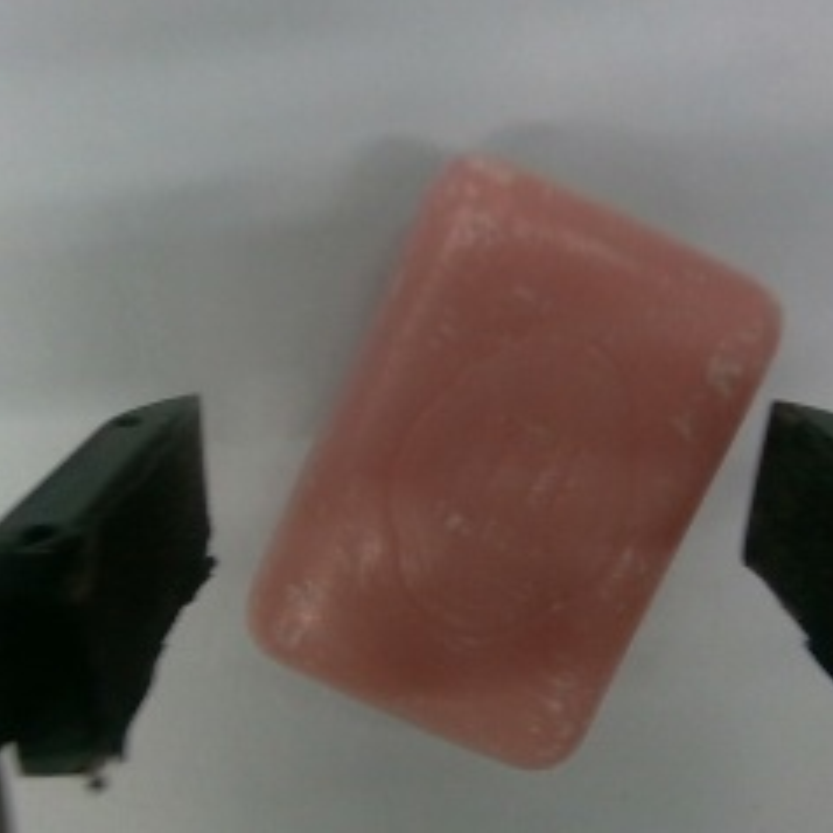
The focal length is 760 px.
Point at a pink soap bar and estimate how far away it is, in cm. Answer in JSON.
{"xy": [519, 453], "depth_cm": 10.1}
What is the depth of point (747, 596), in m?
0.135
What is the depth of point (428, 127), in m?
0.124
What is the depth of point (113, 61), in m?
0.123
